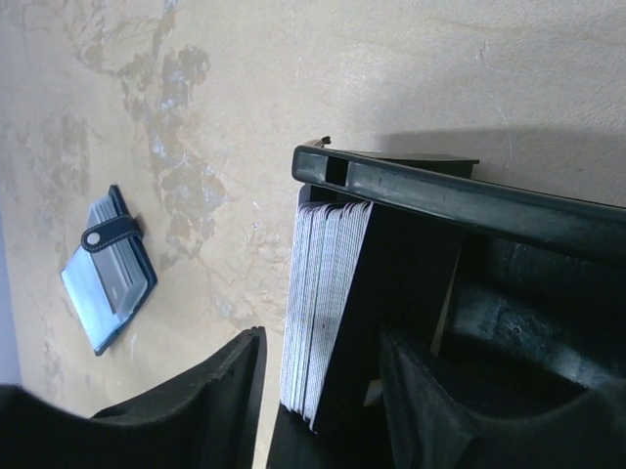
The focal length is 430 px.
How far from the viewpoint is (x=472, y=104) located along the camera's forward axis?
0.161 m

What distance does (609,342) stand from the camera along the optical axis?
5.28 inches

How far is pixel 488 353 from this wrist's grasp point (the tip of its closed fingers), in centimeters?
6.9

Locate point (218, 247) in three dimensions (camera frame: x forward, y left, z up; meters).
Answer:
(0.291, 0.064, -0.009)

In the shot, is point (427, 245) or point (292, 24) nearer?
point (427, 245)

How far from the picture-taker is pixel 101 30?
370 millimetres

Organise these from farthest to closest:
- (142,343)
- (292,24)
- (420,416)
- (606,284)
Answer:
(142,343)
(292,24)
(606,284)
(420,416)

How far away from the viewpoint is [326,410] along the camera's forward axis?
0.141 meters

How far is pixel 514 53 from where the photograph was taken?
0.149m

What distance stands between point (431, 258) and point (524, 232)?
58 mm

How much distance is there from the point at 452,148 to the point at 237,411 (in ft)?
0.418

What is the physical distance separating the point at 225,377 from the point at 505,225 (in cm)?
6.8

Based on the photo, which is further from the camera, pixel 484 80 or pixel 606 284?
pixel 484 80

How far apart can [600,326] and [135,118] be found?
34.3 cm

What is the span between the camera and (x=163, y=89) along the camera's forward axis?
313mm

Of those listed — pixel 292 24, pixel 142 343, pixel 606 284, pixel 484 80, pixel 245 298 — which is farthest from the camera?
pixel 142 343

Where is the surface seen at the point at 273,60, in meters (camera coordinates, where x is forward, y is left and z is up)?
(0.232, 0.021, 0.095)

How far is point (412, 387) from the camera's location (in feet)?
0.308

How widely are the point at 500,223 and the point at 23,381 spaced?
92.5 cm

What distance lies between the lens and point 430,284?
5.76 inches

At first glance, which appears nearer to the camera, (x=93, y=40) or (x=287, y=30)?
(x=287, y=30)

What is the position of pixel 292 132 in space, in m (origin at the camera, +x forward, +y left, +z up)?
(0.229, 0.011, 0.055)

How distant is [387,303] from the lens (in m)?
0.138

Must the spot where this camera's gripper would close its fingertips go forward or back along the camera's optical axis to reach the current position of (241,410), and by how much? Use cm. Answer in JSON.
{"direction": "back", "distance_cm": 4.5}

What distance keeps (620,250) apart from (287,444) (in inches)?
4.67

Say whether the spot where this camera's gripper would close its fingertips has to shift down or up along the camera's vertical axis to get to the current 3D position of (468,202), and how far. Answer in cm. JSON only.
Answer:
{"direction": "up", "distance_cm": 3.5}

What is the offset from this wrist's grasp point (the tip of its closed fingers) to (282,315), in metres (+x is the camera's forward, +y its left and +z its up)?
(0.106, 0.022, -0.020)
